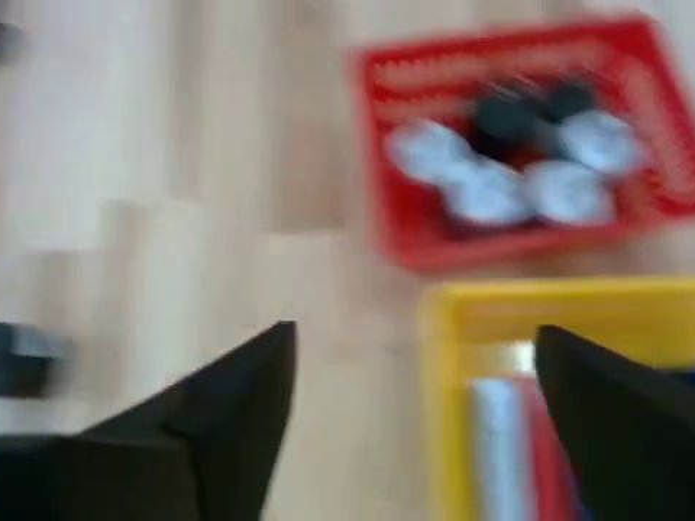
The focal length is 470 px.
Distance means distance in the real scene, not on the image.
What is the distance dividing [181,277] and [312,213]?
77 mm

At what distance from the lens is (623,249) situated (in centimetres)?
24.4

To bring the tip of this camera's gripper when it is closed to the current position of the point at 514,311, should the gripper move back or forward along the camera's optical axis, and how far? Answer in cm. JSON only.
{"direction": "forward", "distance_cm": 9.2}

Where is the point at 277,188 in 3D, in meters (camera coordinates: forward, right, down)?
(0.268, -0.039, -0.040)

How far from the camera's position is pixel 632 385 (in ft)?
0.237

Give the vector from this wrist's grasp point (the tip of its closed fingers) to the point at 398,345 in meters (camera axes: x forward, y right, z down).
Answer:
(0.128, 0.009, 0.023)

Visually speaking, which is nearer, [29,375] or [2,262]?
[29,375]

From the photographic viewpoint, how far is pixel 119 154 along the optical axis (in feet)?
0.921

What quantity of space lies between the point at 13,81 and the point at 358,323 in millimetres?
261

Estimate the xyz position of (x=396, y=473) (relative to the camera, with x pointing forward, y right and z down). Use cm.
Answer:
(21.7, 2.3, 9.9)

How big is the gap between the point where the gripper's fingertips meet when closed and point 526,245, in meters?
0.120

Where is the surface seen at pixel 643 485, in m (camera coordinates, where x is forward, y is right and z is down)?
(0.068, 0.045, 0.034)

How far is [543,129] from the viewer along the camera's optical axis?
23.3 cm

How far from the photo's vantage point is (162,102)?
29.0cm

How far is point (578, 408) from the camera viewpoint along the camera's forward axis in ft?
0.281

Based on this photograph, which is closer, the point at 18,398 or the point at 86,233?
the point at 18,398

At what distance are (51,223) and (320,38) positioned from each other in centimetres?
19.2

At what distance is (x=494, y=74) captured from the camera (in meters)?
0.238

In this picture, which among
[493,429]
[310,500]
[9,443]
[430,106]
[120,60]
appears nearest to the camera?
[9,443]

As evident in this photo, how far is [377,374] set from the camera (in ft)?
0.761

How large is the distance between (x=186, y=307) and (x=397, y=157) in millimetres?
132

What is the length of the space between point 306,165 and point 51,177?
146 millimetres

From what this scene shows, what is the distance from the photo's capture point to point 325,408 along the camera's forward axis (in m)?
0.229

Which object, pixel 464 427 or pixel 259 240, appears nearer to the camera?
pixel 464 427

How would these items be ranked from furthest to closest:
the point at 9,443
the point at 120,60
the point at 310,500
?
the point at 120,60, the point at 310,500, the point at 9,443

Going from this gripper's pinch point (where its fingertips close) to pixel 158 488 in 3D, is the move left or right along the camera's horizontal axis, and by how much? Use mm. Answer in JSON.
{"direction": "left", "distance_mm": 38}

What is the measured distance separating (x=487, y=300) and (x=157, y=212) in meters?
0.185
